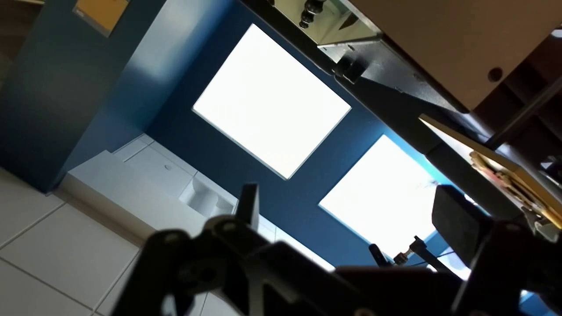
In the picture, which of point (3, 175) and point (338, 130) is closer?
point (3, 175)

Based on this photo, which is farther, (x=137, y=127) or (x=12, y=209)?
(x=137, y=127)

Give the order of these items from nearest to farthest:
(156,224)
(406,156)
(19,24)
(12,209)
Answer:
(12,209) → (156,224) → (19,24) → (406,156)

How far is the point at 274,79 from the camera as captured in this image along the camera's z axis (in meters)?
3.70

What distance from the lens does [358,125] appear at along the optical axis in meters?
3.81

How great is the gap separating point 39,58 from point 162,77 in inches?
38.45

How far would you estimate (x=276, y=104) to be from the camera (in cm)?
379.2

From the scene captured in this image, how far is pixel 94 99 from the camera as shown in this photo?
209.5 cm

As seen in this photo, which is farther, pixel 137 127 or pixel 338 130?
pixel 338 130

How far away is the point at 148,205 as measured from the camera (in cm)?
282.4

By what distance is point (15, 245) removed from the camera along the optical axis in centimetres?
195.2

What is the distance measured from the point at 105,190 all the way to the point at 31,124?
2.309ft

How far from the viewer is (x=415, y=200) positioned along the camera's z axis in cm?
418.0

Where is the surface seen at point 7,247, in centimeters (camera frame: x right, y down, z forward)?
(-163.7, 52.4, 191.3)

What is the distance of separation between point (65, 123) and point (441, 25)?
2.44m

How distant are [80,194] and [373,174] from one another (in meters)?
3.13

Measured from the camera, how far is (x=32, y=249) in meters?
2.01

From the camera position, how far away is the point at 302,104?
149.85 inches

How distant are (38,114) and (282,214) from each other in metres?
2.82

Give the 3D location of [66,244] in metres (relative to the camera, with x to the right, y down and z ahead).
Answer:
(-1.469, 0.582, 2.188)

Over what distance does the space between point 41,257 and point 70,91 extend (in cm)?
105.5

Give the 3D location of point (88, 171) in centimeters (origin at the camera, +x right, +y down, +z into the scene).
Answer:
(-158.9, 10.1, 262.2)

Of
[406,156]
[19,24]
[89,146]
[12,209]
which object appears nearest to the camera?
[12,209]
